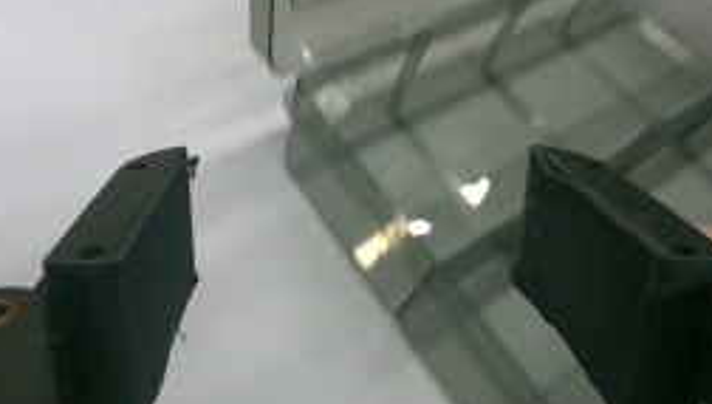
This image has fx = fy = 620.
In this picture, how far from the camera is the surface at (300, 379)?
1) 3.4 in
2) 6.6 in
2)
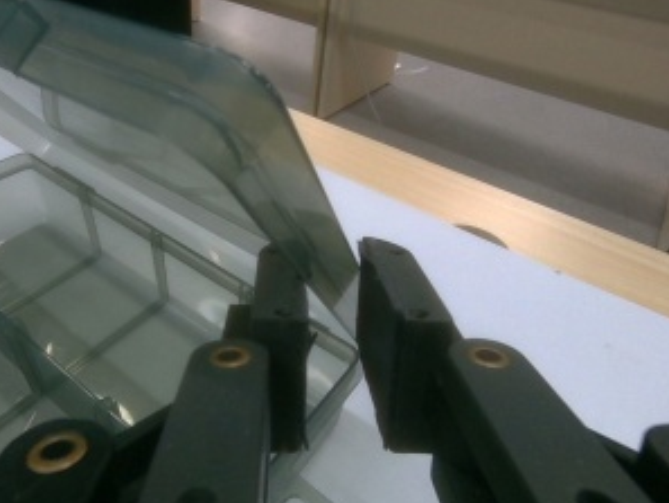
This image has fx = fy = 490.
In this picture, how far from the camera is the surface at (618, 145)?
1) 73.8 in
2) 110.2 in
1)
